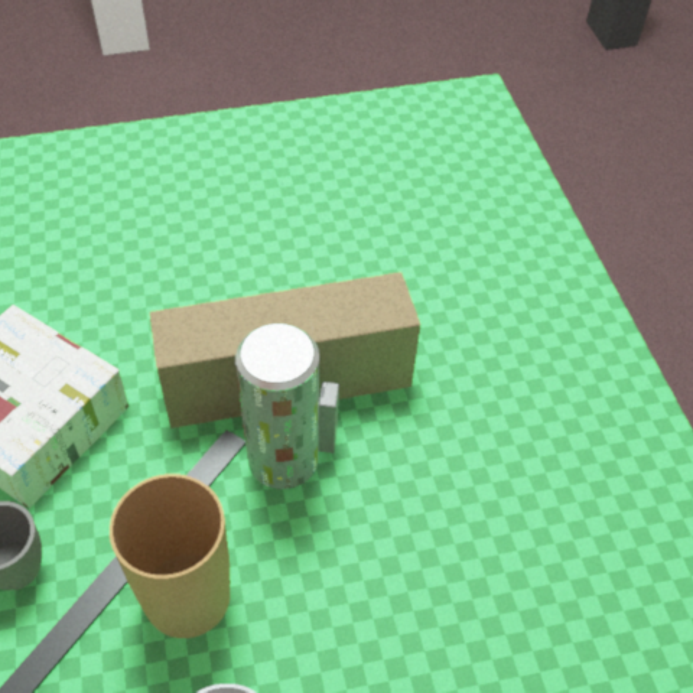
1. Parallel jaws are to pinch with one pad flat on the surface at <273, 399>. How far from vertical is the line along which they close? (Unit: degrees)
90
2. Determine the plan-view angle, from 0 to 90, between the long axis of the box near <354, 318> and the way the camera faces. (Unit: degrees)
75
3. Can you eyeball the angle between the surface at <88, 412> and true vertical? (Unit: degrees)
1
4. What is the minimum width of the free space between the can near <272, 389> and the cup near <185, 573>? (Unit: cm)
6.3
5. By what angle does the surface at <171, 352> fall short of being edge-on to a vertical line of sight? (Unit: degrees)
90
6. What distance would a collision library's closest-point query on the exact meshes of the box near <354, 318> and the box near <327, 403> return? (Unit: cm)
2.4
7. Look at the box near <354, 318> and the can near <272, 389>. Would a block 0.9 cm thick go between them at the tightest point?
Yes
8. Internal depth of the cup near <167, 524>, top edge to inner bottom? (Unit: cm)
10.1
